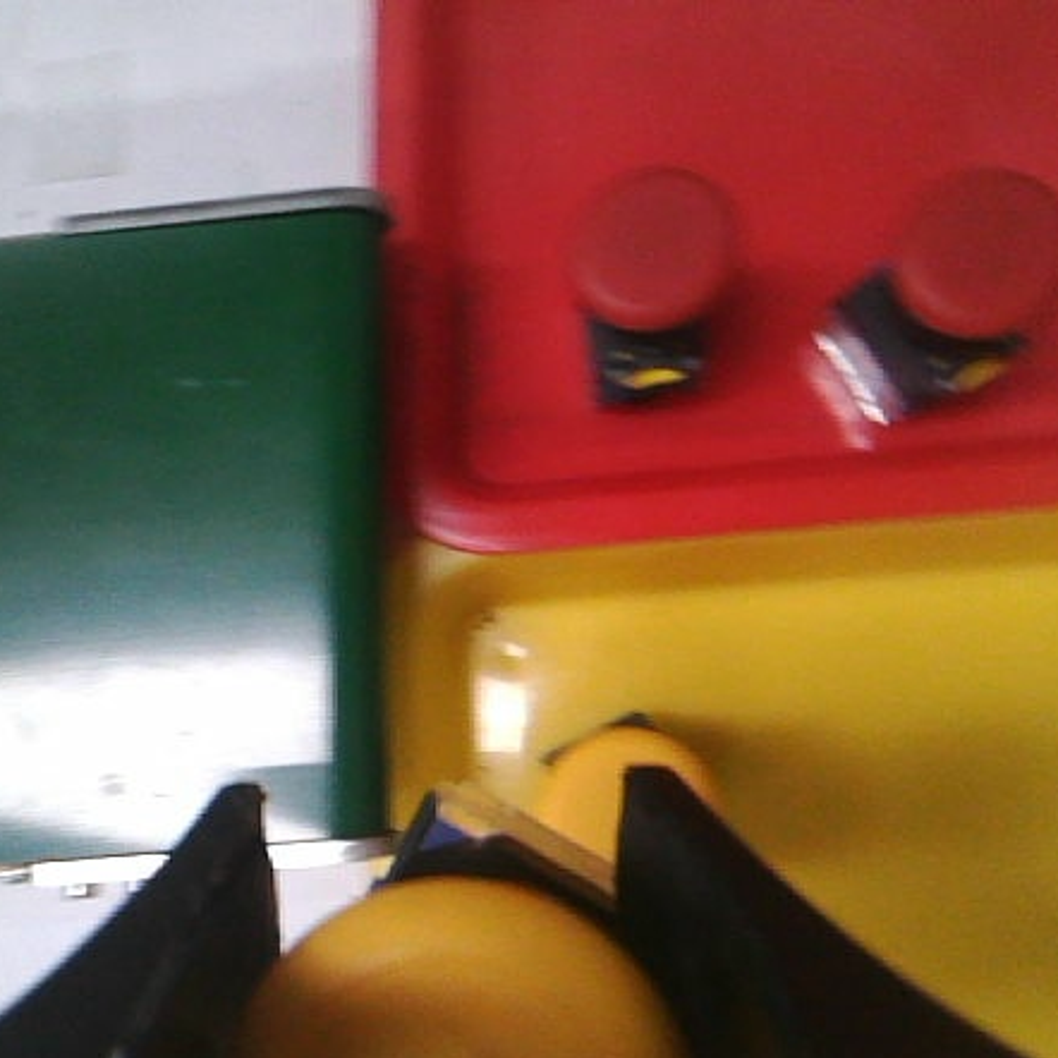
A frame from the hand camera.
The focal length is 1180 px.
Without touching the camera, which way should the yellow tray at (946, 716) be moved sideways so that it's centred horizontally in the frame? left
Tell me whether the red button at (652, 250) needs to go down or up in the image to reach the yellow tray at (946, 716). down
Keeping the red tray at (817, 108) where it is, which way must the red button be moved to reach it, right or left? right
Given a maximum jaw aperture of 2cm, is the red button narrow enough to be grasped between the jaws? nope
Up or down: where is the yellow tray at (946, 716) in the image relative to the red tray at (817, 108)? down
